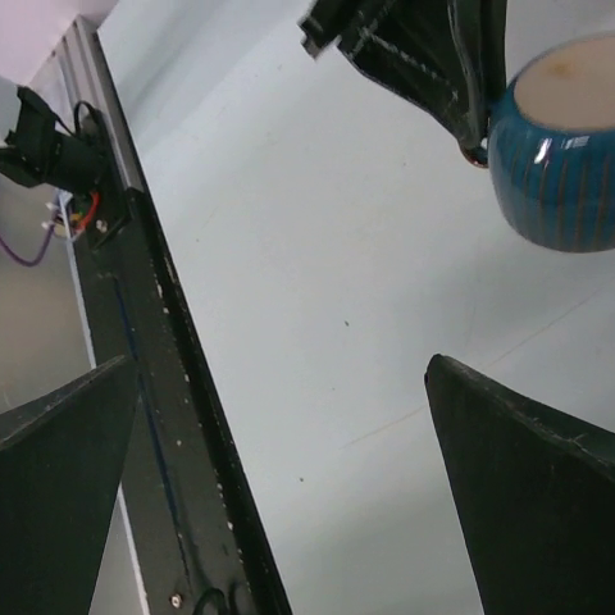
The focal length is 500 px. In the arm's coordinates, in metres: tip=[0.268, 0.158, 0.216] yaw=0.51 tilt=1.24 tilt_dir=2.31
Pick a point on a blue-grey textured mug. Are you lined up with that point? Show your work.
Blue-grey textured mug: at (590, 131)
Where the gripper would land if lowered vertically: (470, 410)
Gap right in the image ≈ 0.089 m
Gap up in the image ≈ 0.091 m
Image right, in the arm's axes = (cos(yaw), sin(yaw)) = (cos(0.51), sin(0.51)) = (0.873, 0.488)
Image up, in the arm's axes = (-sin(yaw), cos(yaw)) = (-0.488, 0.873)
Move = gap right × image right + gap up × image up = 0.089 × (0.873, 0.488) + 0.091 × (-0.488, 0.873) = (0.033, 0.123) m
Target = tip + move = (0.268, 0.158) + (0.033, 0.123) = (0.301, 0.281) m
Length of the move = √(0.033² + 0.123²) = 0.127 m
Lined up (within 0.02 m)? 0.127 ≥ 0.02, so no
